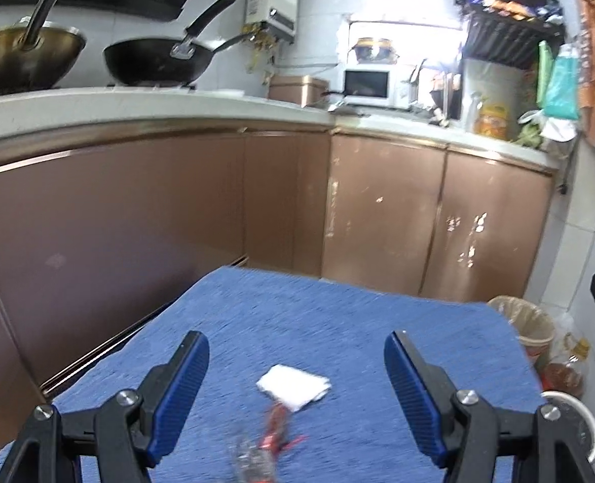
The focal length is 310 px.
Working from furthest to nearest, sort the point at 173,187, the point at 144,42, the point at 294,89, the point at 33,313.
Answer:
the point at 294,89 → the point at 144,42 → the point at 173,187 → the point at 33,313

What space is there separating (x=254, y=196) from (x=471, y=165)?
0.797 metres

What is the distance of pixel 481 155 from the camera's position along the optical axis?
3.165ft

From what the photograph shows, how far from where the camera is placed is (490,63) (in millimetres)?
1224

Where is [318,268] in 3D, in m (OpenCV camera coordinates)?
(0.092, 0.119, 1.364)

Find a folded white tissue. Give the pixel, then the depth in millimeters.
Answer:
[294,386], 327 millimeters

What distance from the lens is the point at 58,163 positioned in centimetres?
29.5

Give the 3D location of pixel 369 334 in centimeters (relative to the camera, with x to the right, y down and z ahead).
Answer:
(10.7, 13.8, 43.9)

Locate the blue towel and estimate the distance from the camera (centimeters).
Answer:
(352, 317), 48.0 centimeters

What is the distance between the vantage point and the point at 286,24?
141.8 centimetres

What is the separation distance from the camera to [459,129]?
4.646ft

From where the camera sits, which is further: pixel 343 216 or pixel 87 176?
pixel 343 216

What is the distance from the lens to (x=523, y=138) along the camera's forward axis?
3.290ft

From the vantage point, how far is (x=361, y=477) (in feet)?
0.737

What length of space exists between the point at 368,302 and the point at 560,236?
0.822 m

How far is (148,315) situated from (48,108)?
38.1 cm

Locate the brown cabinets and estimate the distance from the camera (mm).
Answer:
(150, 236), 476 mm

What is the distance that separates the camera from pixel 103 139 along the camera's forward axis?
349 millimetres

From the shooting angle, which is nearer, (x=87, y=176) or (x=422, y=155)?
(x=87, y=176)

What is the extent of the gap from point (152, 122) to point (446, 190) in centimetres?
101.3
